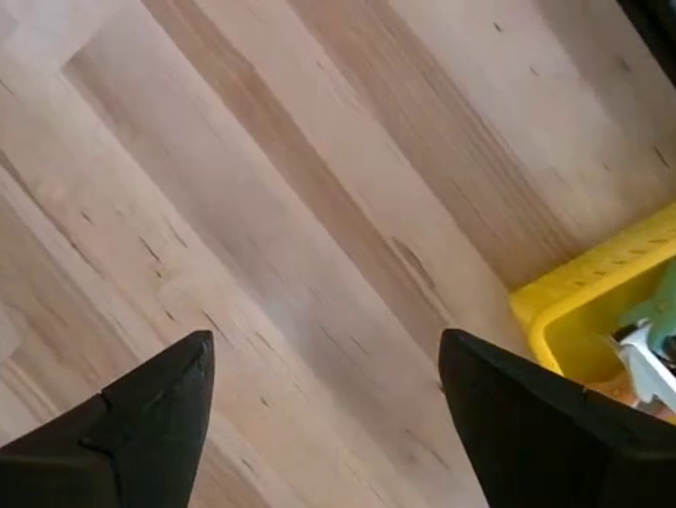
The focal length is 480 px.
Prompt: gap between jaw tips and the yellow basket at (x=570, y=307)?
Response: roughly 3.5 inches

